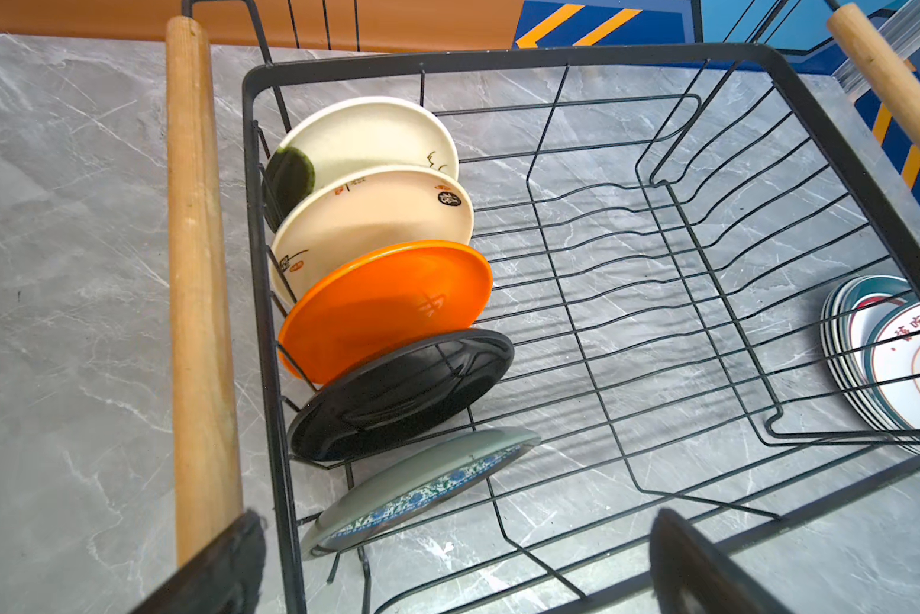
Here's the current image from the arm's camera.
Query: How far does the light wooden handle at (207, 460) sit to either side of the jaws?
Result: 3.1 in to the left
Query: Please estimate how far the black plate at (416, 386) lies ahead of the gripper tips along its pointing axis.
Result: 5.3 in
Query: Figure out the distance from the fingertips to the orange plate at (412, 292).
Result: 7.6 in
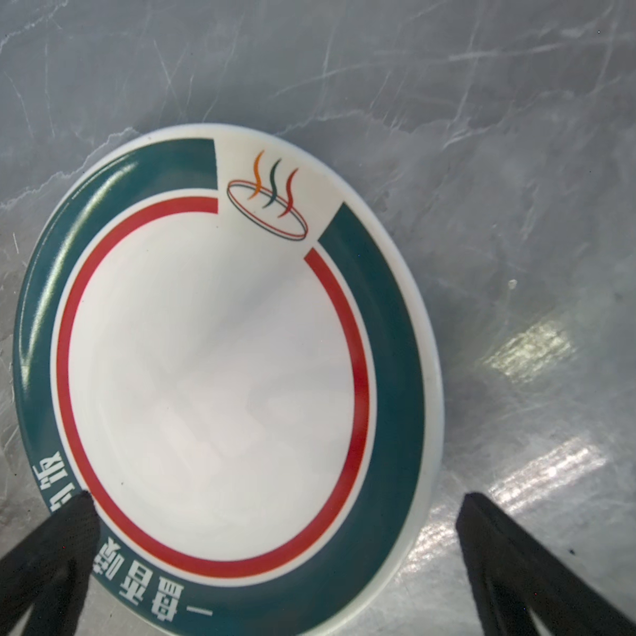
Query: How far does the matching teal-rimmed plate at (226, 369) sit to either side of the jaws?
Result: 0.9 in to the left
Query: Please estimate how far the matching teal-rimmed plate at (226, 369) lies ahead of the gripper tips along its pointing axis.
Result: 2.6 in
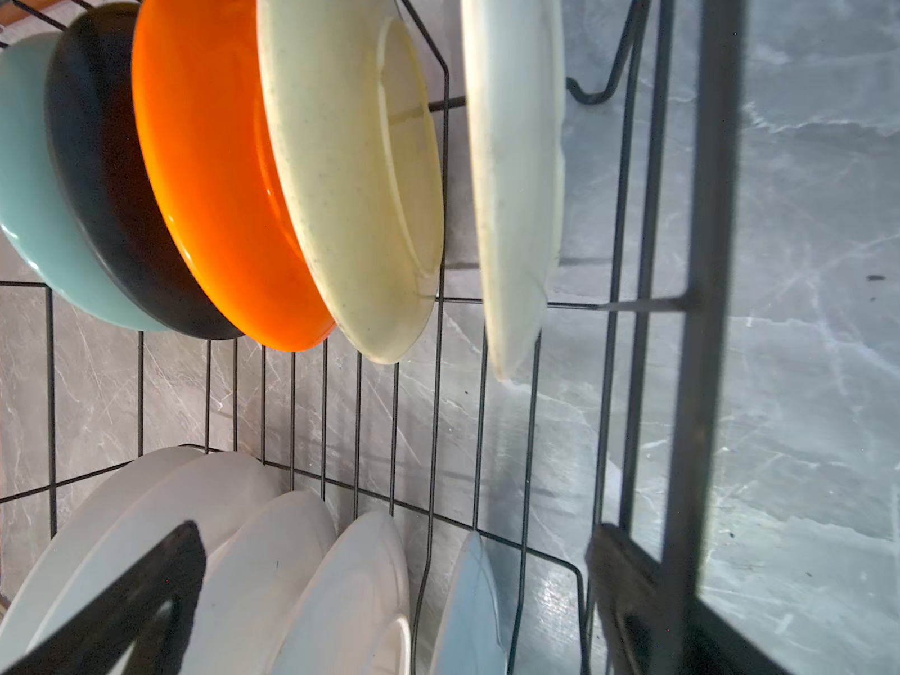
Query: How far does the orange plate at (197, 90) sit to either side of the jaws?
Result: 2.3 in to the left
Query: Please estimate how far the orange plate lies ahead of the gripper tips along its pointing axis.
Result: 2.8 in
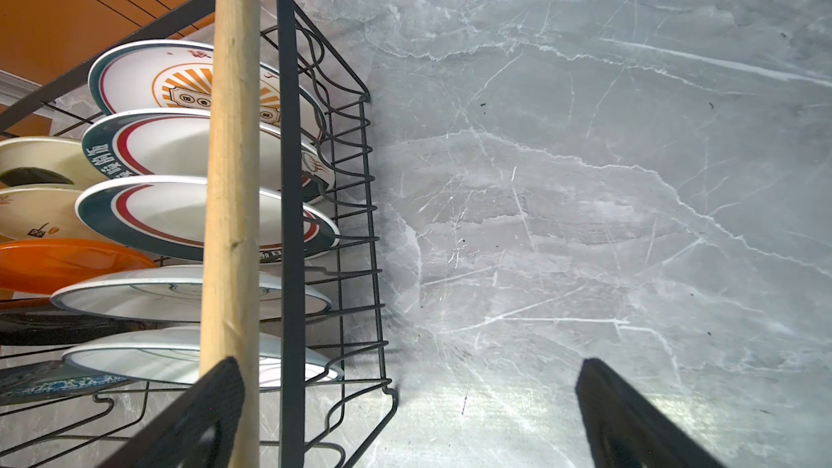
Query: How far does the wooden handle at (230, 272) sit to either side of the jaws?
Result: 2.4 in to the left
Query: Please estimate how far the wooden handle lies ahead of the gripper tips along its pointing axis.
Result: 1.1 in
